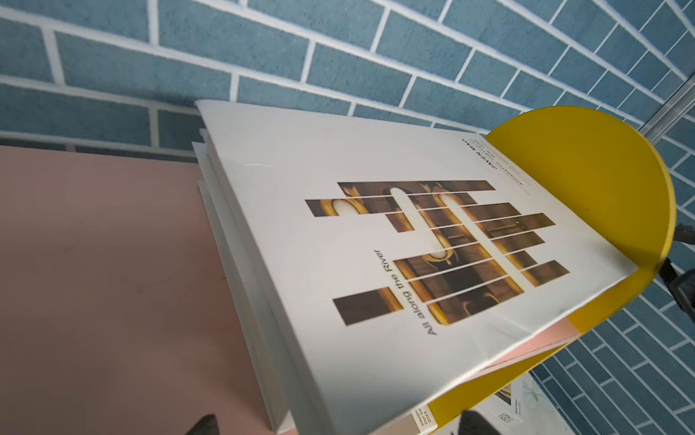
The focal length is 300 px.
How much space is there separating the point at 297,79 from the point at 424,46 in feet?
0.468

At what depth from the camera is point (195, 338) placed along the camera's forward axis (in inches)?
5.55

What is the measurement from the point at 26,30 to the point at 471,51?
0.397 meters

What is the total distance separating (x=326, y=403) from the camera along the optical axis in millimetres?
79

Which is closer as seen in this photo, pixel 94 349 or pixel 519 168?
pixel 94 349

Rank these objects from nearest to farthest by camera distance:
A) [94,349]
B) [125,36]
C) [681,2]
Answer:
[94,349]
[125,36]
[681,2]

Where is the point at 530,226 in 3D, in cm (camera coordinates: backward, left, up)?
(-21.1, -12.6, -0.7)

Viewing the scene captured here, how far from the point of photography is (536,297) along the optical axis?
15.4 cm

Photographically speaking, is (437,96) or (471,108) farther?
(471,108)

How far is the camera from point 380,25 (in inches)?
12.14

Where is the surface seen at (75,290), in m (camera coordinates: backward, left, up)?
(-0.138, 0.132, -0.033)

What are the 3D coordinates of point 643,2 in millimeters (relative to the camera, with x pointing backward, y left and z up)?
(-439, -386, 259)

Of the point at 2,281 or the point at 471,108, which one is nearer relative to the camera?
the point at 2,281

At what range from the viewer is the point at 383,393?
8.6cm

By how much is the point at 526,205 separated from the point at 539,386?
841 mm

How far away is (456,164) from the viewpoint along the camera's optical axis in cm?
24.5

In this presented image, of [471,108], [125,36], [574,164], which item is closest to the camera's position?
[125,36]

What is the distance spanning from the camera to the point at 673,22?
49.4cm

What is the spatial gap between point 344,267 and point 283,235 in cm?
2.8

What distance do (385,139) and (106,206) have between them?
0.621 ft

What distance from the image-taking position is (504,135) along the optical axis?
32.5 centimetres

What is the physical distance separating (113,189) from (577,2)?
0.514m

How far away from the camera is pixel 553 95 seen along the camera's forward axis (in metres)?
0.484
